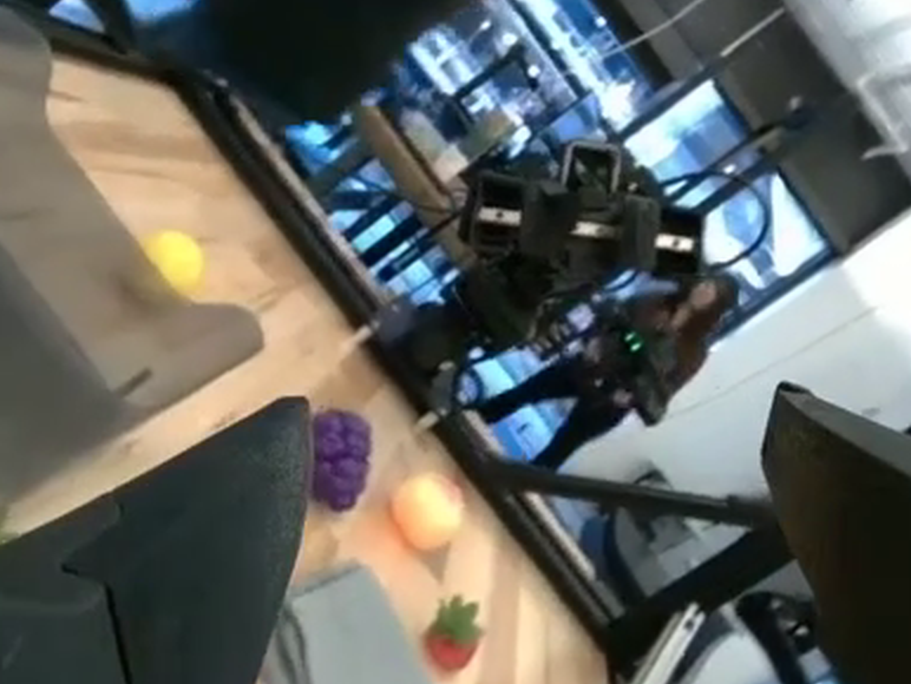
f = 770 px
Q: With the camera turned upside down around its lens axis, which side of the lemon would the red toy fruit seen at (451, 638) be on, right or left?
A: left
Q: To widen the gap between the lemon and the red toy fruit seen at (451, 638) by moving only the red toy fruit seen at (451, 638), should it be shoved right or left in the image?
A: right
